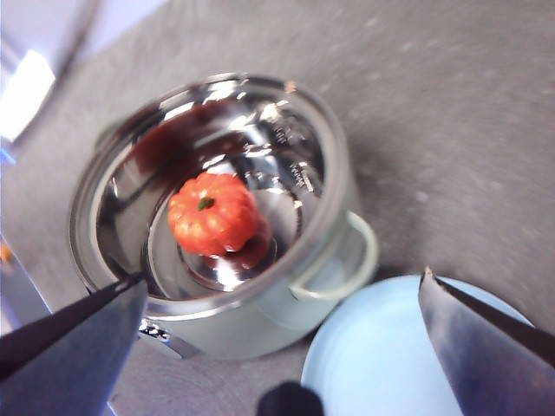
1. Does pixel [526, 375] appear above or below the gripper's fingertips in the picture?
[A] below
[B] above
[A] below
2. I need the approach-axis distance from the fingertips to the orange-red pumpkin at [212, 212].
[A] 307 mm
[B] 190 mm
[B] 190 mm
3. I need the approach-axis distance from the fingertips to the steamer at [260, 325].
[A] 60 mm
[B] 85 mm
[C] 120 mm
[C] 120 mm
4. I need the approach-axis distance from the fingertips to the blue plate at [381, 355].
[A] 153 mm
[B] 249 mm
[A] 153 mm
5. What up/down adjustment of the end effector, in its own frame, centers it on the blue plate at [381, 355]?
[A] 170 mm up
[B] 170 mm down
[B] 170 mm down
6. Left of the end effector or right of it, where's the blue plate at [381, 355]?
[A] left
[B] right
[B] right
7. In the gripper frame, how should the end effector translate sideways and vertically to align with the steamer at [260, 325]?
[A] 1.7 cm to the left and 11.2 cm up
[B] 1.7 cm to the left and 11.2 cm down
[B] 1.7 cm to the left and 11.2 cm down
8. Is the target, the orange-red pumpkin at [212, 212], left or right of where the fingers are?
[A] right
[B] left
[B] left
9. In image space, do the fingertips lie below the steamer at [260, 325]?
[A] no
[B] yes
[A] no
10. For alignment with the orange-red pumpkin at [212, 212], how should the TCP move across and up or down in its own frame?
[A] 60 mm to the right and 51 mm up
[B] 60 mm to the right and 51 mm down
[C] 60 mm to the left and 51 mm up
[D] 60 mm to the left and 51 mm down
[D] 60 mm to the left and 51 mm down
